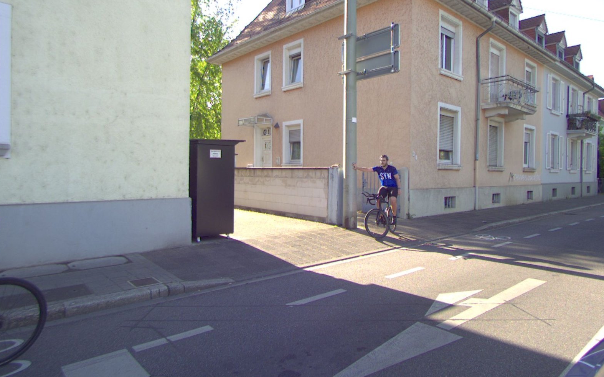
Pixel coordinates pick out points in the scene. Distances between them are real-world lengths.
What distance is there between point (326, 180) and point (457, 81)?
7.29 meters

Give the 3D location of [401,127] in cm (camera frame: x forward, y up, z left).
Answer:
(1246, 192, -322)

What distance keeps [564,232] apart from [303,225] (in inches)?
274

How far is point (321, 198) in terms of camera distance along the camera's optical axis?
1039cm

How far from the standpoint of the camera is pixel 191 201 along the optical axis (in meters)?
7.12

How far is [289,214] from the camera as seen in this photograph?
11328 mm

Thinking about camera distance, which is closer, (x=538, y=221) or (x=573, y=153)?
(x=538, y=221)

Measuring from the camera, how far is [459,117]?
14.4 metres

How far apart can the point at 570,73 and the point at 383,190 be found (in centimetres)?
2109

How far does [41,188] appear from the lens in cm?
553

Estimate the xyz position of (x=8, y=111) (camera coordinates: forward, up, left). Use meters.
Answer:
(5.18, 1.05, 4.17)

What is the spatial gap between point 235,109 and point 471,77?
11.1 metres

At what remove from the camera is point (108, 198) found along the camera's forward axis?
6180mm

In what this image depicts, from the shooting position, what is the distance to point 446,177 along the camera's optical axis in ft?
45.3

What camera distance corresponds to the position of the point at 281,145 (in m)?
17.0

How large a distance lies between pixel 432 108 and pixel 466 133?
2.61 meters

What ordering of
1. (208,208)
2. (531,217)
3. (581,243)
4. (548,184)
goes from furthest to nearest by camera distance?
(548,184) > (531,217) > (581,243) > (208,208)

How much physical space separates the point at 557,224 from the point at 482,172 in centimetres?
430

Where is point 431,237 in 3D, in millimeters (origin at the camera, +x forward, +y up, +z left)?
(9272, -1124, -3068)

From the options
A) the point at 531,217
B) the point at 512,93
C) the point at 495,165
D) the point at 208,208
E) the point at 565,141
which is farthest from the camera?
the point at 565,141

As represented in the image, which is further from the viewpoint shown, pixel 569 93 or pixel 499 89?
pixel 569 93

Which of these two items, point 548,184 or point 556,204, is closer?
point 556,204

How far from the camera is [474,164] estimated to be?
603 inches
